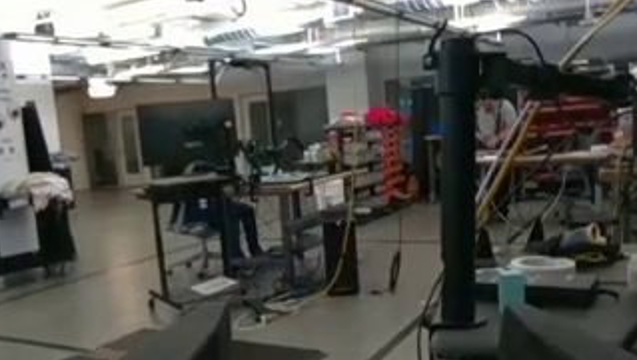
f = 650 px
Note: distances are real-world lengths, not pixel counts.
The straight-line distance between the spot at pixel (14, 293) and the spot at pixel (146, 79) is 2.11 meters.
From the viewpoint of this photo, the spot at pixel (122, 231) is 5.82 meters away.
In camera coordinates, the spot at pixel (370, 319) has a depth of 4.01 meters.
